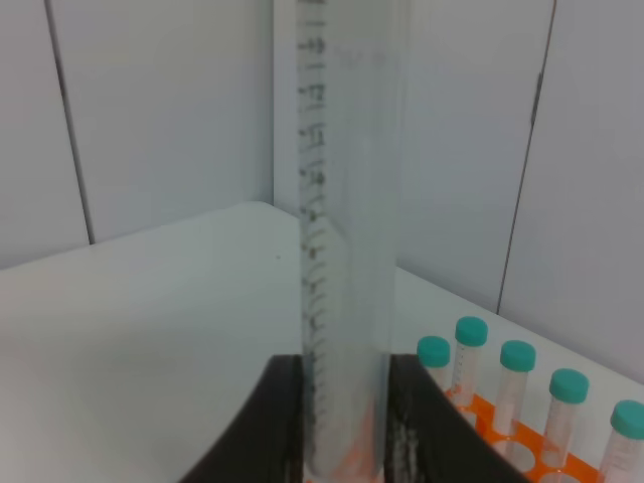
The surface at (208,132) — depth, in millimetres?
788 mm
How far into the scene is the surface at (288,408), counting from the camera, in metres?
0.091 m
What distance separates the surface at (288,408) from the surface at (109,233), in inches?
27.4 in
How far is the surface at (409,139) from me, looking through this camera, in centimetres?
69.0 cm
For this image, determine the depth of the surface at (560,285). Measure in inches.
22.9 in
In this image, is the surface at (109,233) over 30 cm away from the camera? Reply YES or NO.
YES
